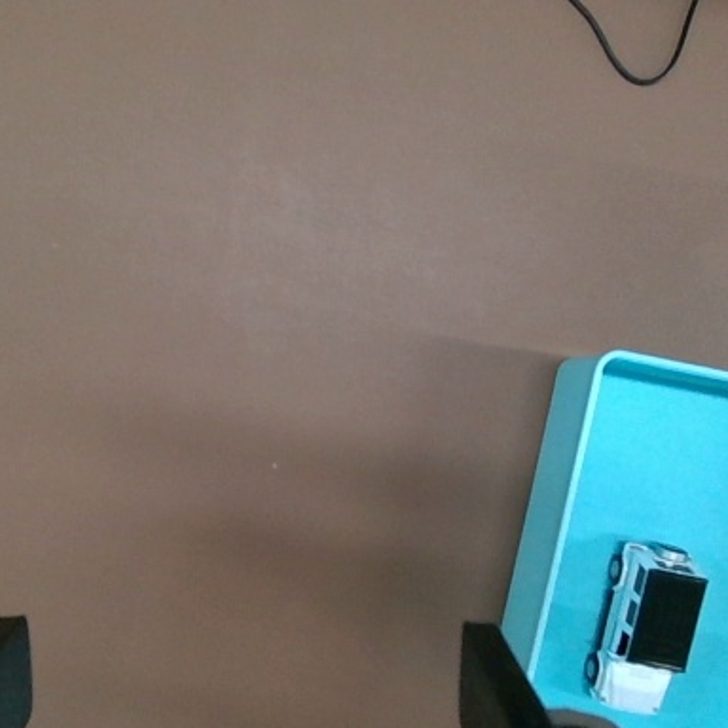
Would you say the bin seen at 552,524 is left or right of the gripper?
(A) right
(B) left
A
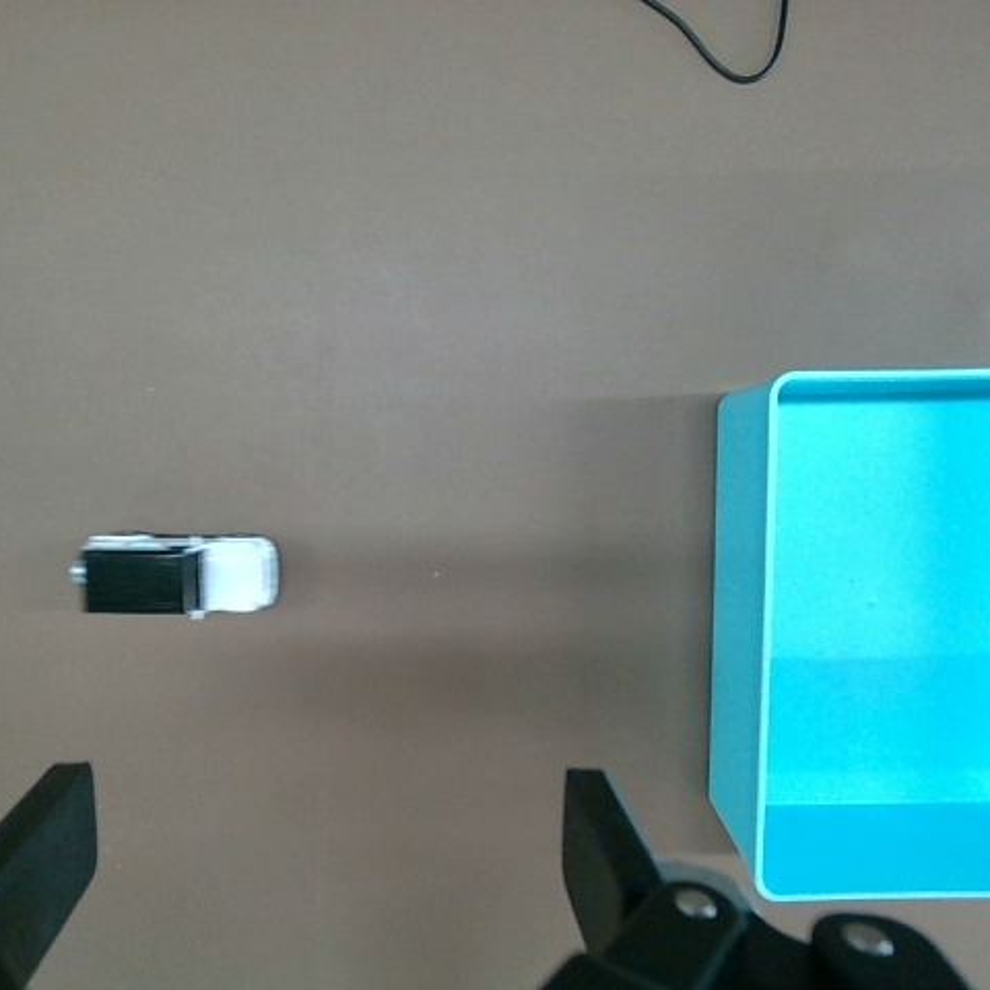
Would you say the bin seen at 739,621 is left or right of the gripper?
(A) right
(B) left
A
